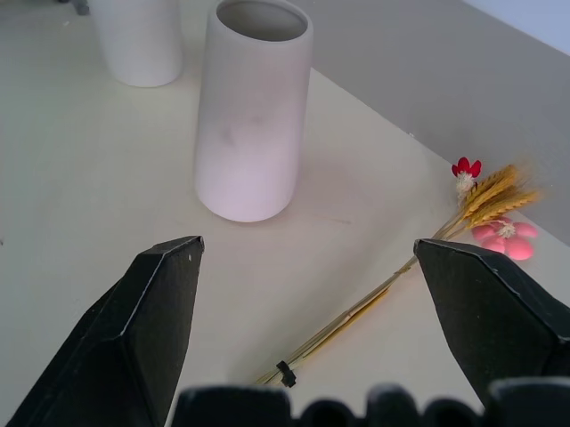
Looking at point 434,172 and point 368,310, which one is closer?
point 368,310

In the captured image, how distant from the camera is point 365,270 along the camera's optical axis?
27.3 cm

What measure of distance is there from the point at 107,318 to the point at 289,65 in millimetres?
162

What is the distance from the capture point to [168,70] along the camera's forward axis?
13.78 inches

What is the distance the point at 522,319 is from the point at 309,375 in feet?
0.59

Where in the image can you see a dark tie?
(284,373)

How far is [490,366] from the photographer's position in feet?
0.23

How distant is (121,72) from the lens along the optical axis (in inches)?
13.00

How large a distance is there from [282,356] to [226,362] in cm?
3.5

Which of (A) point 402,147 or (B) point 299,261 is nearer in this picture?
(B) point 299,261

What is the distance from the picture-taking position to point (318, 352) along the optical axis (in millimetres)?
228

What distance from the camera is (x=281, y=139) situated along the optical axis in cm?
22.1

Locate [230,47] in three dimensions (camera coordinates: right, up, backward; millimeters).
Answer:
(-25, 82, -172)

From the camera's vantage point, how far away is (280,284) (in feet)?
0.83

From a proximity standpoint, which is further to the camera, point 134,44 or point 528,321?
point 134,44

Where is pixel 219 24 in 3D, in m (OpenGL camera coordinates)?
(-0.031, 0.095, -0.176)

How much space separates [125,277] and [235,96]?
0.14m

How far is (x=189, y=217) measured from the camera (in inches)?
10.58
